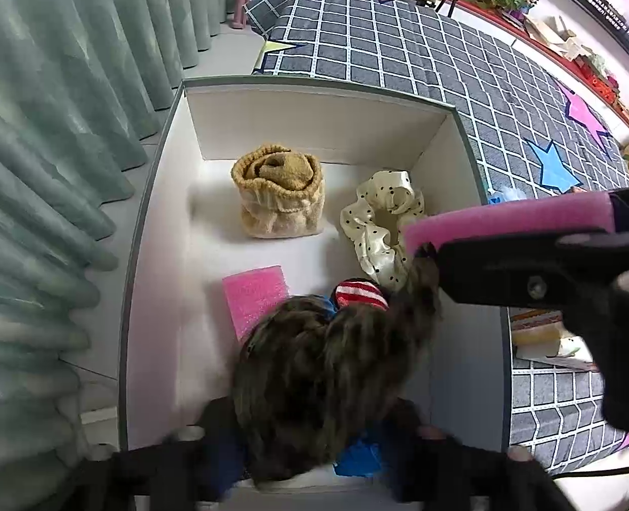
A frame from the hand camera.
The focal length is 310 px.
Prompt: The point at x=332, y=140 and the point at x=78, y=300: distance in metres? Leave out the unit.
Response: 0.774

Prompt: For this image, is the camera closer to the point at x=88, y=140 or not, when compared with the point at x=141, y=470? Yes or no?
Response: no

Prompt: From this vantage point, how far off is the point at x=529, y=116 in metres? Leave out the unit.
Response: 0.375

Prompt: Please tell me the depth of the point at x=375, y=167 as seen from the camera. I need it in metres. Leave out the unit.
Response: 0.284

Prompt: Compare the depth of the point at x=332, y=140 and the point at x=96, y=327; which is closer to the camera?
Response: point at x=332, y=140

Prompt: Find out if the point at x=78, y=300 is farther than 1 m from the camera
Yes or no?
Response: no

Prompt: I want to know how far the point at x=375, y=167 is from the point at x=96, y=327. I need it in metres. Leave out the unit.
Response: 0.822

